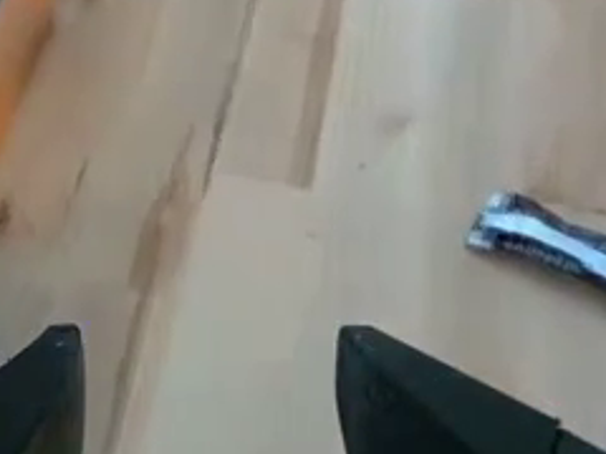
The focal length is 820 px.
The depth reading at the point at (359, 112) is 38.4 centimeters.
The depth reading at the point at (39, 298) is 31.6 centimeters.
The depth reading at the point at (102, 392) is 29.9 centimeters.
